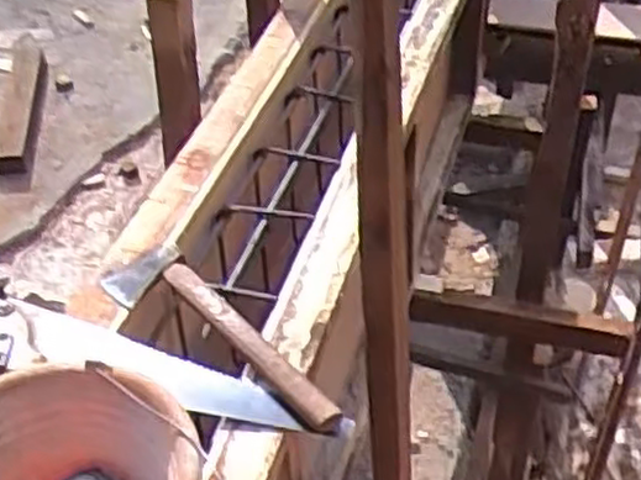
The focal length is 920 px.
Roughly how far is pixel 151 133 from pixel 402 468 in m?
1.020

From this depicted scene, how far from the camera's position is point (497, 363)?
1690 millimetres

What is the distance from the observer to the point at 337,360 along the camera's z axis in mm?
1380

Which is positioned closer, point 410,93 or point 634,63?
point 410,93

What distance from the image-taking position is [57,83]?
2.109m

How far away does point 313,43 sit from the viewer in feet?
5.044

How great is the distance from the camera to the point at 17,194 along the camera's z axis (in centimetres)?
184.9

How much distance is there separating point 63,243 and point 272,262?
0.414 m

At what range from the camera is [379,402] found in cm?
122.6

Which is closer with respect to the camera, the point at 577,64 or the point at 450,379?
the point at 577,64

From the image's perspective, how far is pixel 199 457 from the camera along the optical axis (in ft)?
2.654

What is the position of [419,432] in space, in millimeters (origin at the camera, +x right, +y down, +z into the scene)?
(228, 444, 2132)

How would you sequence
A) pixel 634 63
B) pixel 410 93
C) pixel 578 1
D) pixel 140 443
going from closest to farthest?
pixel 140 443
pixel 578 1
pixel 410 93
pixel 634 63

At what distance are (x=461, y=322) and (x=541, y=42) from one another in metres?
0.696

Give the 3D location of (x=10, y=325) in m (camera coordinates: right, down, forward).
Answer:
(-0.345, 0.095, 1.028)

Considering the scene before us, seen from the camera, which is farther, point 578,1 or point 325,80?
point 325,80

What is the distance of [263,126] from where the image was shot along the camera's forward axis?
4.846 feet

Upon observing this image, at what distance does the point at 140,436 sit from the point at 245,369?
0.553ft

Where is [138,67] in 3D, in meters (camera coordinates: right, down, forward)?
(-0.411, -0.392, 2.093)

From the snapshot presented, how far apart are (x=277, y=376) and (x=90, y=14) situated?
1.552m

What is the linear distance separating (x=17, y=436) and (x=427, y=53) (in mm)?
850

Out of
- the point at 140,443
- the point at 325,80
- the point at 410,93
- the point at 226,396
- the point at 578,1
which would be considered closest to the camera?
the point at 140,443

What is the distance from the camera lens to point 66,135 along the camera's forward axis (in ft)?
6.647
